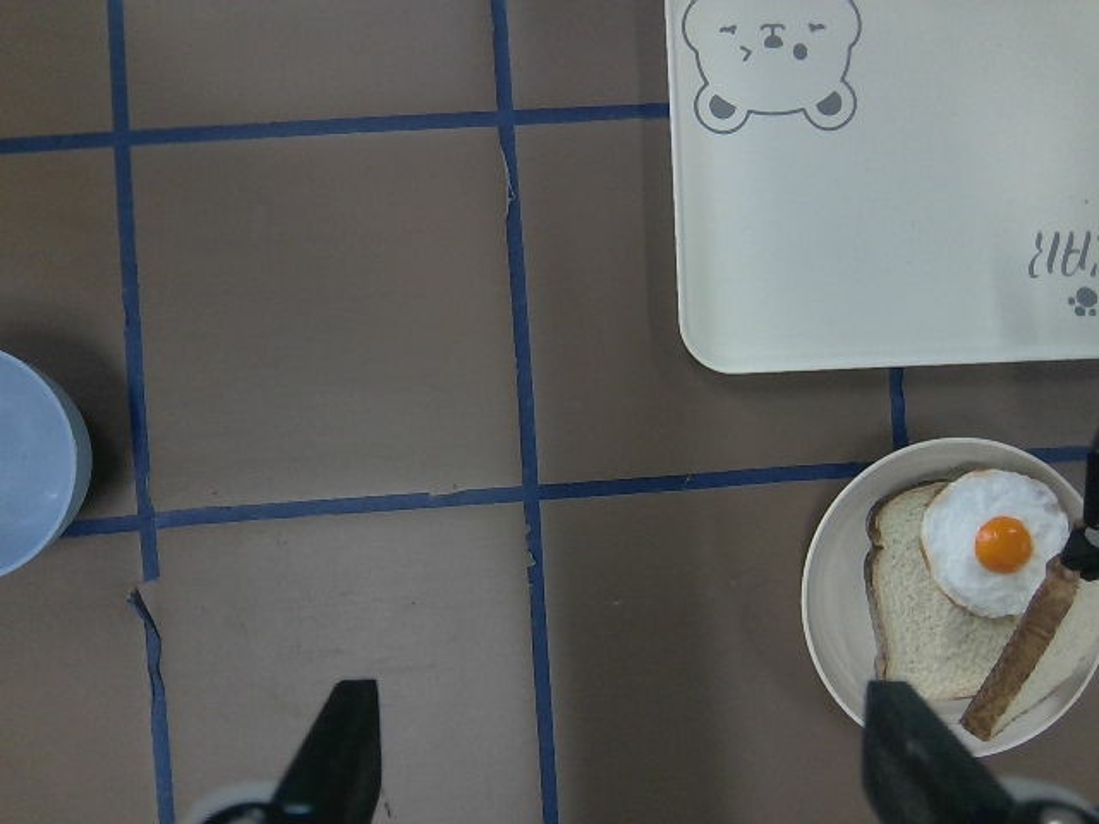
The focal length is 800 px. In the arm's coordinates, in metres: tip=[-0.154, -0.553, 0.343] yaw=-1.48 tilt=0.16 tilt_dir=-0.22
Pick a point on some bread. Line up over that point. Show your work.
Bread: pixel (936, 648)
Going straight down, the gripper lands at: (552, 528)
Error right in the image ~ 0.238 m
Error up in the image ~ -0.079 m
Image right, in the arm's axes = (cos(yaw), sin(yaw)) = (cos(-1.48), sin(-1.48)) = (0.091, -0.996)
Image up, in the arm's axes = (-sin(yaw), cos(yaw)) = (0.996, 0.091)
Move = error right * image right + error up * image up = 0.238 * (0.091, -0.996) + (-0.079) * (0.996, 0.091) = (-0.057, -0.244) m
Goal = tip + move = (-0.154, -0.553) + (-0.057, -0.244) = (-0.211, -0.797) m
Length of the move = sqrt((-0.057)**2 + (-0.244)**2) = 0.251 m
Lined up before the move (within 0.02 m)? 0.251 >= 0.02, so no
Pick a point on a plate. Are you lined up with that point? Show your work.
Plate: pixel (837, 625)
Going straight down, the gripper lands at: (552, 528)
Error right in the image ~ 0.180 m
Error up in the image ~ -0.066 m
Image right, in the arm's axes = (cos(yaw), sin(yaw)) = (cos(-1.48), sin(-1.48)) = (0.091, -0.996)
Image up, in the arm's axes = (-sin(yaw), cos(yaw)) = (0.996, 0.091)
Move = error right * image right + error up * image up = 0.180 * (0.091, -0.996) + (-0.066) * (0.996, 0.091) = (-0.049, -0.185) m
Goal = tip + move = (-0.154, -0.553) + (-0.049, -0.185) = (-0.203, -0.738) m
Length of the move = sqrt((-0.049)**2 + (-0.185)**2) = 0.191 m
Lined up (within 0.02 m)? 0.191 >= 0.02, so no
